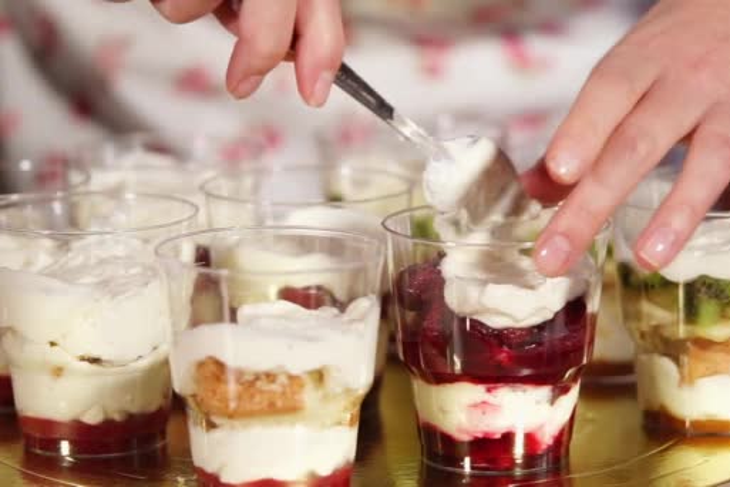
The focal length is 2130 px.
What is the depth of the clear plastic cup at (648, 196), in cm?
83.7
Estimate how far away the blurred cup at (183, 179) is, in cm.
93.3
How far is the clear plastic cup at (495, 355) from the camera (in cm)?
70.8
